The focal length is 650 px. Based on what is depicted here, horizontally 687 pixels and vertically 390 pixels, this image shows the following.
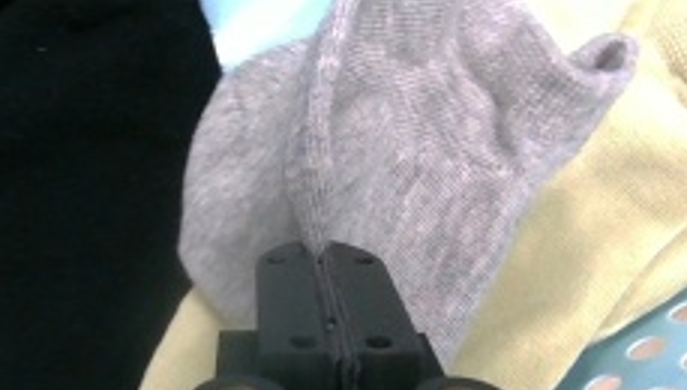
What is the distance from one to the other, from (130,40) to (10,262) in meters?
0.052

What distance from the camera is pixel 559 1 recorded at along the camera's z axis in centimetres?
18.1

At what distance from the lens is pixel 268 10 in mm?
162

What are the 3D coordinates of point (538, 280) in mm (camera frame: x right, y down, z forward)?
(45, 21, 161)

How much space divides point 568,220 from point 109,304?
110 mm

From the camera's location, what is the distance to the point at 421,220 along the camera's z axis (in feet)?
0.405

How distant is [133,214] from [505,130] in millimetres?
77

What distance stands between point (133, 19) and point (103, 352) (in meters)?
0.070

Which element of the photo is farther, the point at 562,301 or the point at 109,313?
the point at 562,301

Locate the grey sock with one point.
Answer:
[397,151]

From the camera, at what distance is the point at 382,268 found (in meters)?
0.098

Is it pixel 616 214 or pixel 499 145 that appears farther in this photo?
pixel 616 214

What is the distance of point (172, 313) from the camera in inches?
5.44

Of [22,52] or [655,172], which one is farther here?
[655,172]

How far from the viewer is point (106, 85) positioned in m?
0.130

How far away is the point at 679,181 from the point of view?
6.58 inches

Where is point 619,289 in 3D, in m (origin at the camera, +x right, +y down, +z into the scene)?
(0.065, 0.023, 0.164)

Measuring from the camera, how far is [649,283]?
0.169 meters
